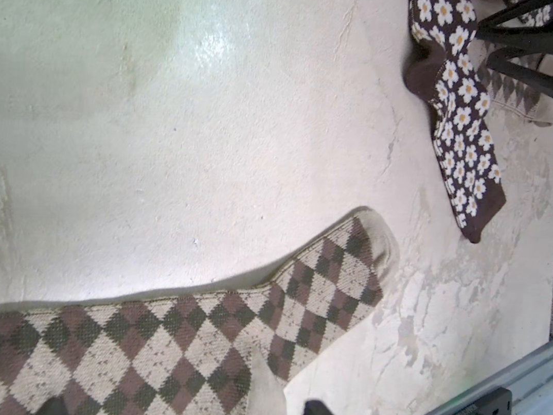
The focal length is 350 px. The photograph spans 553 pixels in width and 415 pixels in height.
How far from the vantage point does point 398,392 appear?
1.097 ft

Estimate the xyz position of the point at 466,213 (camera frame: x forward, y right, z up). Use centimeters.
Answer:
(39.7, 18.0, -0.7)

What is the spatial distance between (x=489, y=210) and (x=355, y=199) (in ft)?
0.70

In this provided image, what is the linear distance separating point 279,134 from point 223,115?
0.04 metres

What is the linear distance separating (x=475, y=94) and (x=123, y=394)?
0.40 m

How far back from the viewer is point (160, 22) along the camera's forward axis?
175 mm

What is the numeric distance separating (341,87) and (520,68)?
20.8 cm

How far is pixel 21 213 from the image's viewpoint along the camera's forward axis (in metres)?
0.13

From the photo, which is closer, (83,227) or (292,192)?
(83,227)

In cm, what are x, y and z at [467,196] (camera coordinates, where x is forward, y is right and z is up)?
(39.6, 18.0, 0.9)

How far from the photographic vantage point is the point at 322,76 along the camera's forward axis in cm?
25.6

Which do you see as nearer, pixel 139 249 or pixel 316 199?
pixel 139 249

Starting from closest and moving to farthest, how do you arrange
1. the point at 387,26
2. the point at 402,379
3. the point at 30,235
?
1. the point at 30,235
2. the point at 387,26
3. the point at 402,379

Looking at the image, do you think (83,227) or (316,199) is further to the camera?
(316,199)

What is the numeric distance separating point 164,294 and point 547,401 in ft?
2.03

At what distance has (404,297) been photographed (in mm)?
334

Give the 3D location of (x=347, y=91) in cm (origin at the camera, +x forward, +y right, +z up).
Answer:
(27.4, 4.7, 7.9)

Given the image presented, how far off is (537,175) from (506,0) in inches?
8.10

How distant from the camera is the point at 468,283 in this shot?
1.353ft

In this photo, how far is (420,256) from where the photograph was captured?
0.35 m

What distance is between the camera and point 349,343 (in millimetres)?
286

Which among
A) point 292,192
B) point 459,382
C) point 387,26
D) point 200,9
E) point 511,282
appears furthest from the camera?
point 511,282

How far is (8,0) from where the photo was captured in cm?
12.8
